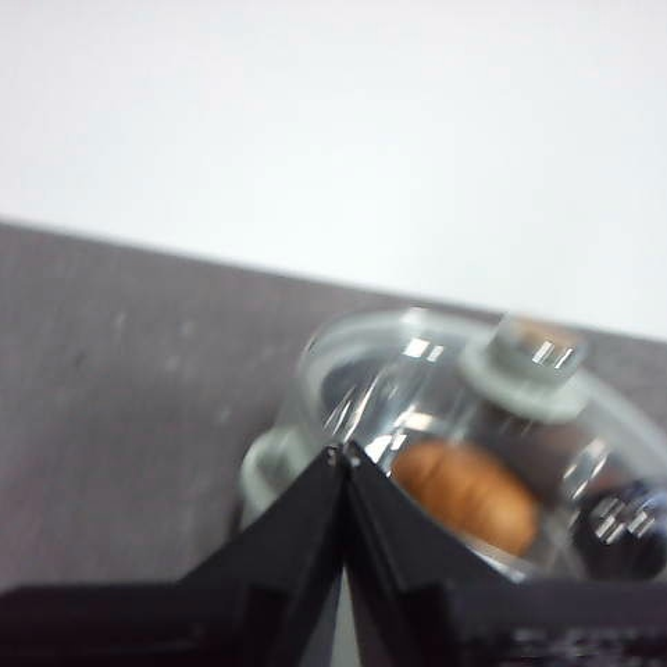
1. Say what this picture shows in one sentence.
It is a blurry, tilted view of a robot gripper in front of a pot with a see-through lid on a grey surface.
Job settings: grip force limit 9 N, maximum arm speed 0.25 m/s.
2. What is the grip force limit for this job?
9 N
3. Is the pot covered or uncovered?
Covered by its lid
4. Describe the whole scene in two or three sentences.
A pale pot with a clear lid sits on a dark grey surface, with a plain white area behind it. A brownish-orange item and something dark can be seen through the lid. Dark gripper fingers reach in from the bottom, and the picture is blurry.
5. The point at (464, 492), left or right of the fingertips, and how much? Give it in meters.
right: 0.070 m
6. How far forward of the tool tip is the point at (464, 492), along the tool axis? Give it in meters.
0.190 m
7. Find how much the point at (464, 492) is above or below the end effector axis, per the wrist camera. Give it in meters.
down: 0.138 m
